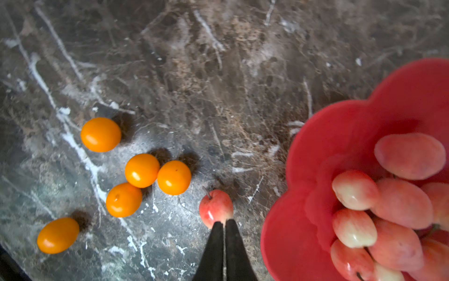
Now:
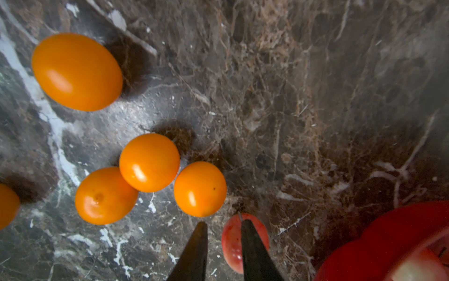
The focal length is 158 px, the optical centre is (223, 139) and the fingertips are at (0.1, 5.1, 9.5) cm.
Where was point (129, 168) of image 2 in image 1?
[130, 175]
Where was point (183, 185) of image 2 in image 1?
[160, 175]
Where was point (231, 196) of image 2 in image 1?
[202, 182]
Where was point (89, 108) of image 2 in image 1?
[106, 148]
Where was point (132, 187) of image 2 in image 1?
[134, 186]
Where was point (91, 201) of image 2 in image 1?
[113, 200]
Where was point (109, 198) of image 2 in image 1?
[122, 195]
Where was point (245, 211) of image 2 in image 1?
[215, 190]
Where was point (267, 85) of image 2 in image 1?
[195, 105]
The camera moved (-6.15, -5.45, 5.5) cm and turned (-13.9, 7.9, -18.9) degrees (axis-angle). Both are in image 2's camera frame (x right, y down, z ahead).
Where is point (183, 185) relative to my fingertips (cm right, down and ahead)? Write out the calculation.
In image 1: (160, 175)
Lens distortion: small
Without the rotation = (160, 175) rotated by (13.9, -7.9, 18.9) degrees = (132, 111)
Shift in y = 111 − 185 = -74 px
Pixels from centre = 111 − 139 = -28 px
Depth = (focal length × move down − pixels from centre × move ahead) / shift = (158 × (-5.45) − (-28) × 5.5) / (-74) = (-861.1 − (-154)) / (-74) = -707.1 / (-74) = 9.6 cm
Right of the camera ≈ -2.5 cm
Down from the camera ≈ 2.6 cm
Offset = (right, down, depth) − fingertips = (-2.5, 2.6, 9.6) − (0.1, 5.1, 9.5) = (-2.6, -2.5, 0.1) cm
Between the fingers? no
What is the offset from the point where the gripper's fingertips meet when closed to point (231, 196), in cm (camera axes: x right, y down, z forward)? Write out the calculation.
In image 1: (202, 182)
Lens distortion: small
Without the rotation = (202, 182) rotated by (13.9, -7.9, 18.9) degrees = (174, 131)
Shift in y = 131 − 196 = -65 px
Pixels from centre = 131 − 139 = -8 px
Depth = (focal length × move down − pixels from centre × move ahead) / shift = (158 × (-5.45) − (-8) × 5.5) / (-65) = (-861.1 − (-44)) / (-65) = -817.1 / (-65) = 12.6 cm
Right of the camera ≈ 0.6 cm
Down from the camera ≈ 4.2 cm
Offset = (right, down, depth) − fingertips = (0.6, 4.2, 12.6) − (0.1, 5.1, 9.5) = (0.5, -0.9, 3.1) cm
Between the fingers? no
